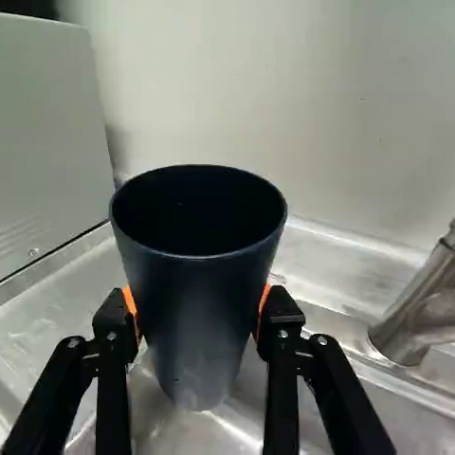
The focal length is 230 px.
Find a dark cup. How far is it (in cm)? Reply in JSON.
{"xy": [198, 227], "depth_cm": 16.1}
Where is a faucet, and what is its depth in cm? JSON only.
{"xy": [443, 307], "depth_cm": 20.3}
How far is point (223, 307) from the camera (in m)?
0.097
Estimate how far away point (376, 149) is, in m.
0.276
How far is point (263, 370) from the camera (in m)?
0.329
